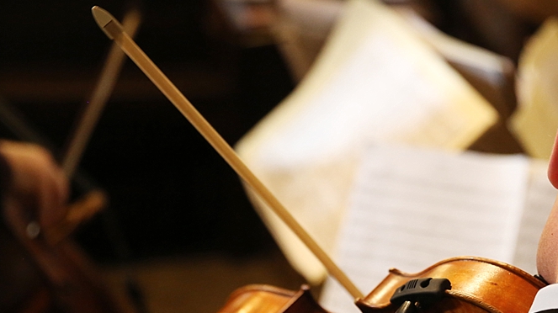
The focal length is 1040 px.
Estimate the camera's range to the violin bow at (215, 140). Tell me briefly. Answer: Depth: 0.849 m.
